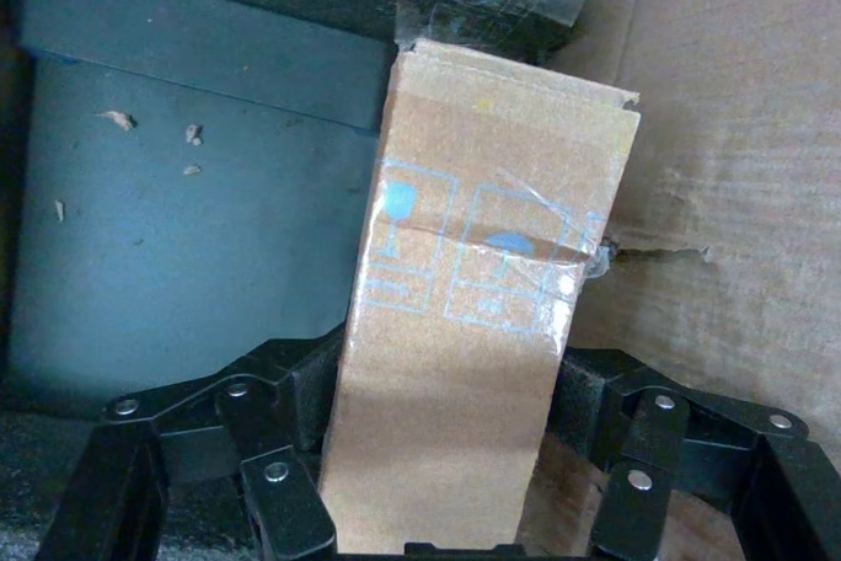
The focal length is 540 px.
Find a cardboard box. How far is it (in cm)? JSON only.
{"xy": [505, 134], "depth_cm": 11.5}
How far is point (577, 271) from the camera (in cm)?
12.3
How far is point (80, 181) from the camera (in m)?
0.260
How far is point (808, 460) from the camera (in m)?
0.092
